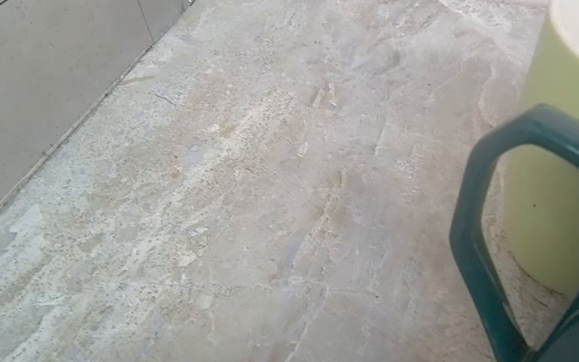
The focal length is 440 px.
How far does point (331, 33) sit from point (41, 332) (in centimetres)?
24.6

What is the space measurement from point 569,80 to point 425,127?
5.32 inches

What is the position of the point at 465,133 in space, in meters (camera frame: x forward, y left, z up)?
(0.244, -0.103, 0.025)

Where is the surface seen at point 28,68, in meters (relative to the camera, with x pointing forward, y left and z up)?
(0.313, 0.159, 0.065)

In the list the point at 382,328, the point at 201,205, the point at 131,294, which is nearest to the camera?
the point at 382,328

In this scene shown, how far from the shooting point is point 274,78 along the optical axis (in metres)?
0.303

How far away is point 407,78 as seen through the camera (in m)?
0.286

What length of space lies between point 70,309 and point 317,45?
0.709ft

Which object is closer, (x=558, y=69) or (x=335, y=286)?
(x=558, y=69)

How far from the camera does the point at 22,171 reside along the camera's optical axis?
0.317 m

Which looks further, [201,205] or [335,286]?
[201,205]

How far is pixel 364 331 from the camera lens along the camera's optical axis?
177mm

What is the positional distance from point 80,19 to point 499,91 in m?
0.290

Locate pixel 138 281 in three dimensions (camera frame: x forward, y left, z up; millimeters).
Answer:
(210, 64, -43)

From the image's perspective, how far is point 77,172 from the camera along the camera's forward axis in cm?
26.6

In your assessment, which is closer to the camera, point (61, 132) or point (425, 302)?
point (425, 302)

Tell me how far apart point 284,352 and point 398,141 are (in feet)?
0.420

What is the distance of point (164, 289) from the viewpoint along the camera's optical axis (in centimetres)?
20.6

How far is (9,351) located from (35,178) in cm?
10.0

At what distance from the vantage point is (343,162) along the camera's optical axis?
0.794ft

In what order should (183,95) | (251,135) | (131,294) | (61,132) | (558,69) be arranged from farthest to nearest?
(61,132) > (183,95) > (251,135) > (131,294) > (558,69)

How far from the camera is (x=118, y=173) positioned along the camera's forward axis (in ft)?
0.856

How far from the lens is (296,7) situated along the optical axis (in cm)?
36.4
